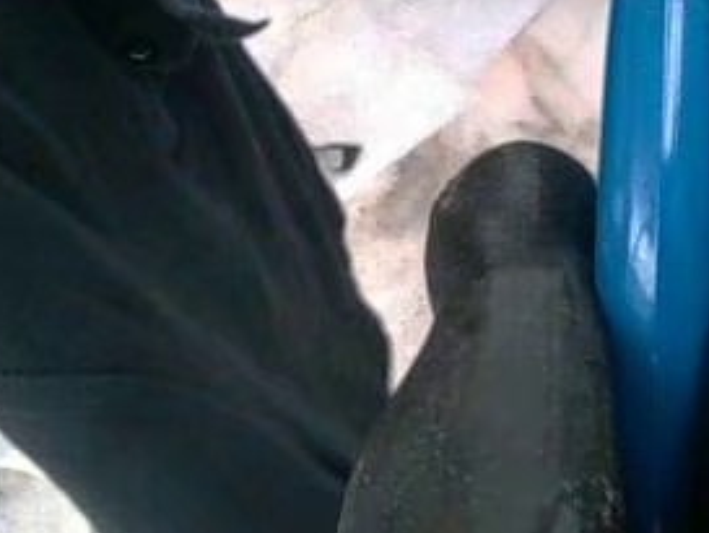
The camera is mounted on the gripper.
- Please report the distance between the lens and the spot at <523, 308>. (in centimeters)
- Depth: 7.0 cm.
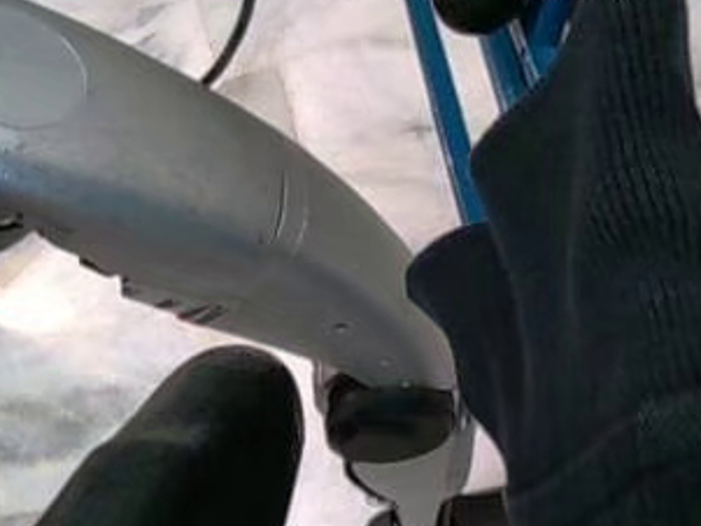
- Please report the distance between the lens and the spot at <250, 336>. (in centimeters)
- Depth: 42.9 cm.
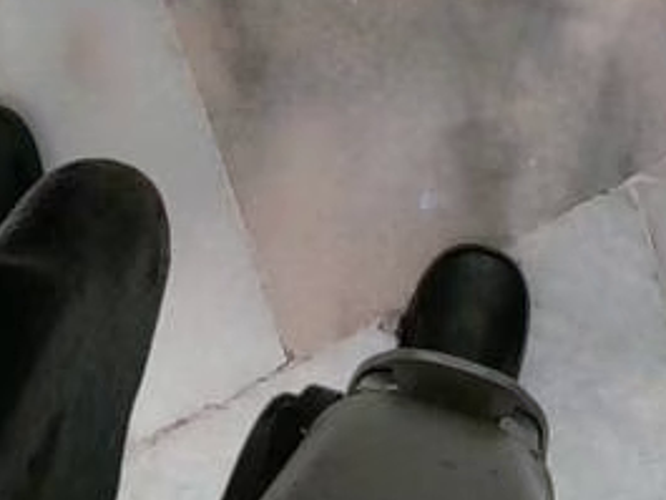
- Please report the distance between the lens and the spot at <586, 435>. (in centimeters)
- Depth: 63.2 cm.
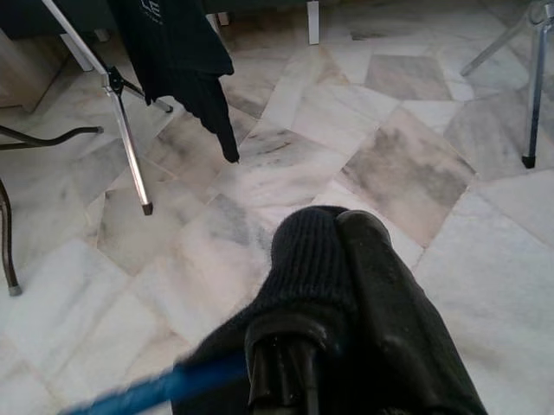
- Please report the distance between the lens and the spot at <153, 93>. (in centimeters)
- Depth: 103.7 cm.
